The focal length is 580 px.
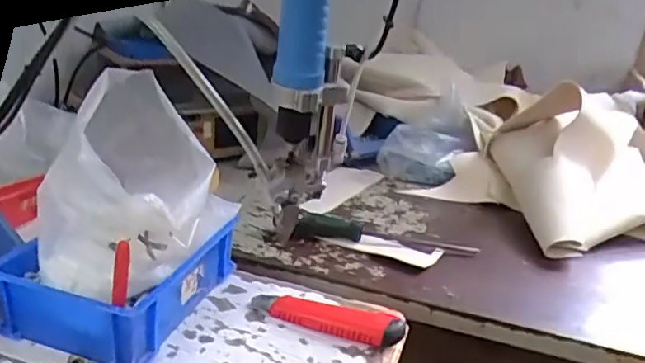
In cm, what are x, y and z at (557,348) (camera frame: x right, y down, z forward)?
(23.8, 16.9, 58.7)

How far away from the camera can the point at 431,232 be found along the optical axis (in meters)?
0.76

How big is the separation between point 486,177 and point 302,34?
1.756 feet

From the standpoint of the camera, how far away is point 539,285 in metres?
0.66

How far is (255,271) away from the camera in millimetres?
629

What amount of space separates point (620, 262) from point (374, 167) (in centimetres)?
36.9

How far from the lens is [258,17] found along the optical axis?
0.85 metres

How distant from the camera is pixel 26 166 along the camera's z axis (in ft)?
2.15

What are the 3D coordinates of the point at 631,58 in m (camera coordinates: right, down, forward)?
(0.701, -0.280, 1.315)

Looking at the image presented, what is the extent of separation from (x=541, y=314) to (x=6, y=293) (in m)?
0.51

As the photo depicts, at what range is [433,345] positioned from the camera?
84.1cm

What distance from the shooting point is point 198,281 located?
1.783 ft

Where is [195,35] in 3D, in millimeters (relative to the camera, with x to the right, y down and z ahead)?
(-193, -221, 881)

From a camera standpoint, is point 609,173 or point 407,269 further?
point 609,173

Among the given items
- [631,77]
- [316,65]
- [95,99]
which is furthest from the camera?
[631,77]

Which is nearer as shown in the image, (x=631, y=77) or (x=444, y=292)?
(x=444, y=292)

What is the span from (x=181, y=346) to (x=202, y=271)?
74mm

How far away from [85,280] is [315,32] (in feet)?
0.91

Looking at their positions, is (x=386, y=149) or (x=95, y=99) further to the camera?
(x=386, y=149)

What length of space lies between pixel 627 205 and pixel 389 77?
0.45 metres

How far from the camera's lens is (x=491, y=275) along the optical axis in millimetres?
679

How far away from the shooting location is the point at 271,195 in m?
0.47

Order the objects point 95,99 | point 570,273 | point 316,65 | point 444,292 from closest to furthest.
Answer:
point 316,65, point 95,99, point 444,292, point 570,273
